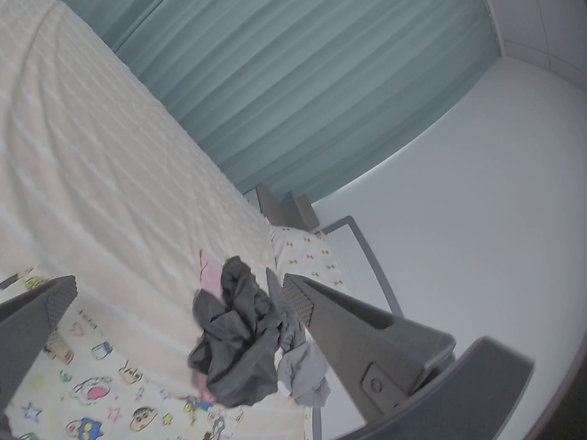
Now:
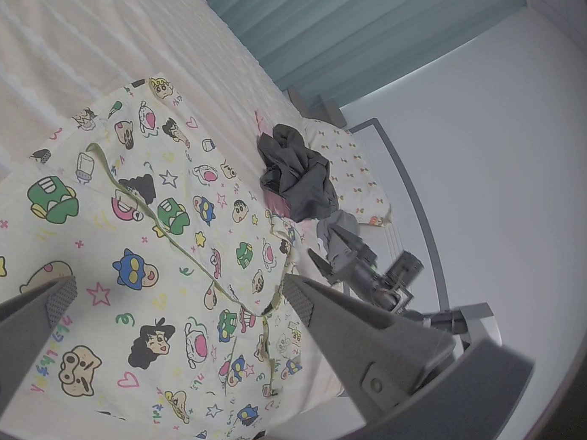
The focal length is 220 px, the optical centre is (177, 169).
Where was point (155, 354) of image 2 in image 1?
out of view
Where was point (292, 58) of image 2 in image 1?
[259, 158]
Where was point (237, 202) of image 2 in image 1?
[138, 411]
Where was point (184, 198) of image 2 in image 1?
[49, 431]
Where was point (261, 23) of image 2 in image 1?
[225, 123]
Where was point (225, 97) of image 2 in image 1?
[154, 252]
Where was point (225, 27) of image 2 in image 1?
[181, 136]
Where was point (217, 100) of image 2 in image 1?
[138, 264]
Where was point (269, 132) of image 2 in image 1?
[213, 281]
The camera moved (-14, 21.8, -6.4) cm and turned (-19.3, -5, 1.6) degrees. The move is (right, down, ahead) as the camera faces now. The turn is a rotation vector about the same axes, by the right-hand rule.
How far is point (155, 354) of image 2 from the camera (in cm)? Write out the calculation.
Same point in image 1: out of view, so can't triangulate
Depth by eye ≈ 20.4 cm
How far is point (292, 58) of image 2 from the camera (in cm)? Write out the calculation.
Same point in image 1: (259, 158)
Lens distortion: too large to triangulate
Depth by eye ≈ 129.9 cm
